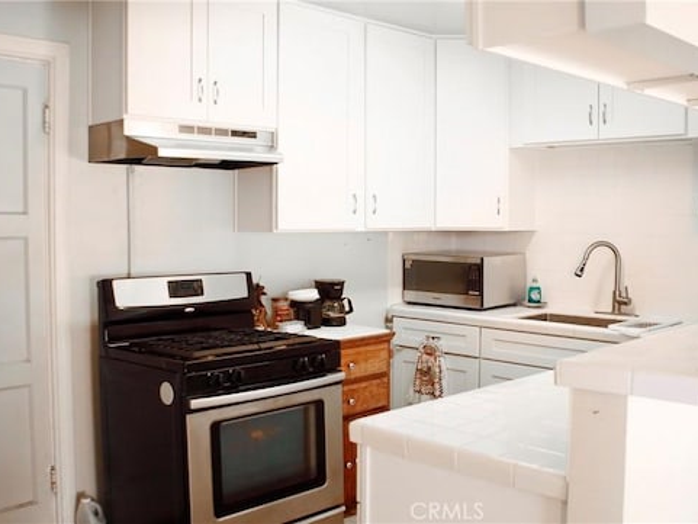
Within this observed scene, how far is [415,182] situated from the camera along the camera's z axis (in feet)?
14.0

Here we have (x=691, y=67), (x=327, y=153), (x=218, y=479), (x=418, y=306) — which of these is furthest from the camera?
(x=418, y=306)

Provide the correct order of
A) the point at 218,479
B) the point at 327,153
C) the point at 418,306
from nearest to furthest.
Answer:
1. the point at 218,479
2. the point at 327,153
3. the point at 418,306

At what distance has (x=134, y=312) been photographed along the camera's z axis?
332 centimetres

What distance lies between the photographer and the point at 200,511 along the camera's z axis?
2.94 meters

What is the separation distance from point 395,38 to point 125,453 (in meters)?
2.39

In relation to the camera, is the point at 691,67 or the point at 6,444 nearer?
the point at 691,67

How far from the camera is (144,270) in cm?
349

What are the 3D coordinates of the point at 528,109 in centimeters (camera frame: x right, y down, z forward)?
(97, -82, 435)

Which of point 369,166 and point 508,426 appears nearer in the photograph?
point 508,426

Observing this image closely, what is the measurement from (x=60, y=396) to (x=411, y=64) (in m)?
2.36

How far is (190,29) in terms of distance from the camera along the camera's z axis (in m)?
3.25

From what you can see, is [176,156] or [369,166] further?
[369,166]

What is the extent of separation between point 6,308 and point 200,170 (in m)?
1.03

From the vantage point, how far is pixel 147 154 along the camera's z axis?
9.98ft

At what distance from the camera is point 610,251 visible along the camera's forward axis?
172 inches

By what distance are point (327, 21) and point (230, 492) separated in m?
2.16

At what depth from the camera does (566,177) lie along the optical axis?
452 centimetres

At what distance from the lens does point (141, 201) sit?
3486mm

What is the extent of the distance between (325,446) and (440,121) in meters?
1.91

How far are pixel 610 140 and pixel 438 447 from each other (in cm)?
286

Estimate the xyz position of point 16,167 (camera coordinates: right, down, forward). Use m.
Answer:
(-1.29, -0.37, 3.16)

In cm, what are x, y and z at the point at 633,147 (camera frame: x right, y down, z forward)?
(149, -60, 423)
